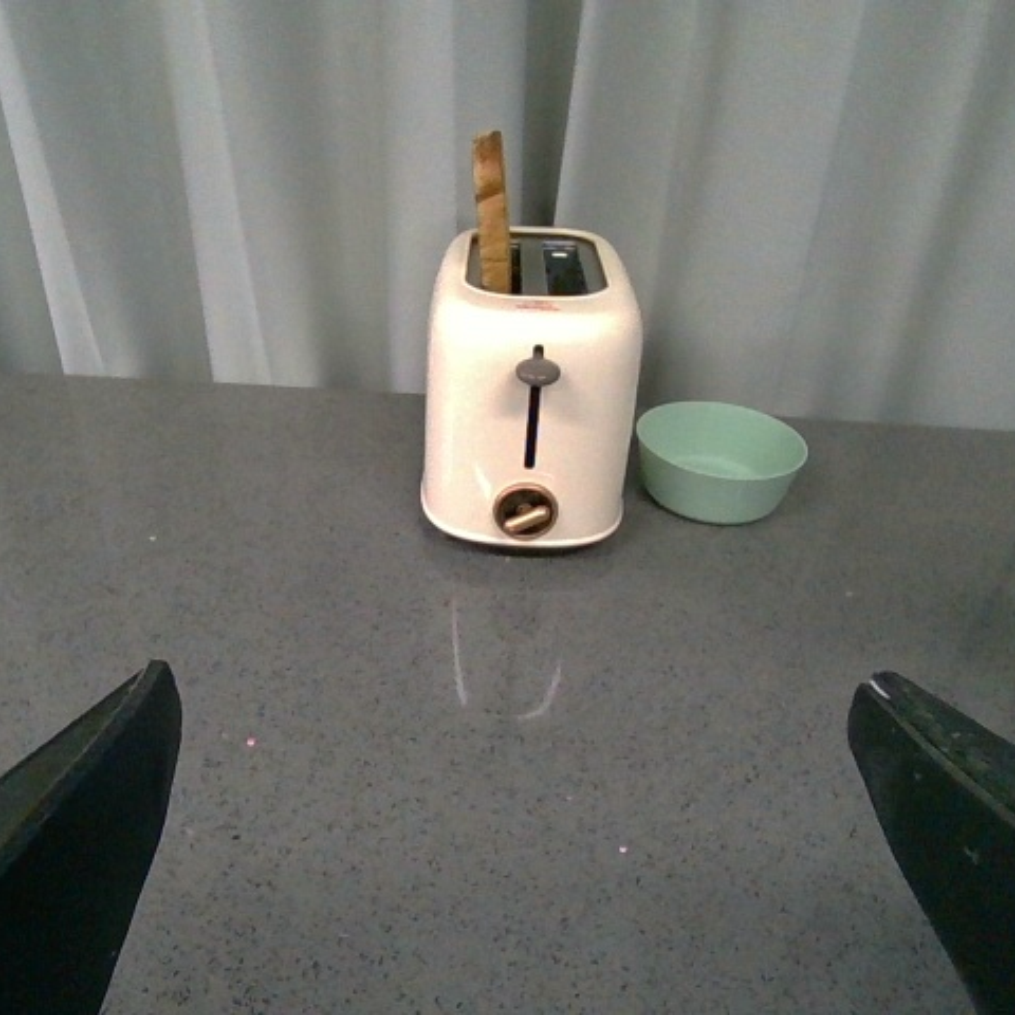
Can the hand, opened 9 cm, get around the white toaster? No
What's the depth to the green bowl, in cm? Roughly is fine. Its depth is about 67 cm.
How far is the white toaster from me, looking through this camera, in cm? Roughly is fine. Somewhere near 48 cm.
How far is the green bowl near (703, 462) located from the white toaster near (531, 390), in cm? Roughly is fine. About 25 cm, straight-line.
